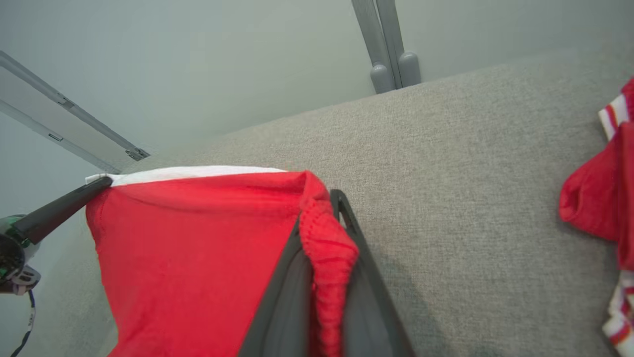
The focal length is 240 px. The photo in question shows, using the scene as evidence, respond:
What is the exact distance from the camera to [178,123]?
72.8 cm

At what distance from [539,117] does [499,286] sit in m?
0.133

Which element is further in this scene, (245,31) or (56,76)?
(56,76)

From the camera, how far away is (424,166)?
7.47 inches

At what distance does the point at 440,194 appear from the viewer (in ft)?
0.562

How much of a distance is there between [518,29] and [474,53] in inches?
3.07

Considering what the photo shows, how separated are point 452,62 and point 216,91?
21.34 inches

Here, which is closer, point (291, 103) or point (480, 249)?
point (480, 249)

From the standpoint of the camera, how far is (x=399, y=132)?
0.223 metres

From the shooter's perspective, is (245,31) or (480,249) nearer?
(480,249)

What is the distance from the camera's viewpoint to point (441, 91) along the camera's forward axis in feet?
0.764

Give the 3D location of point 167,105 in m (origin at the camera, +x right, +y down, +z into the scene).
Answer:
(-0.416, -0.202, 0.673)

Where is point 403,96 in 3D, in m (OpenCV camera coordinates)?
(0.091, -0.084, 0.251)

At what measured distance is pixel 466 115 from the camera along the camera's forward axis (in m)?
0.204

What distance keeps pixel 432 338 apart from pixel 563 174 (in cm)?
12.9

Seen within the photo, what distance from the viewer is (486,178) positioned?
0.164 metres

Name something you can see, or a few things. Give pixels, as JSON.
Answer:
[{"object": "garment", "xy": [197, 248]}]

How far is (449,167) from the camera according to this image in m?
0.181
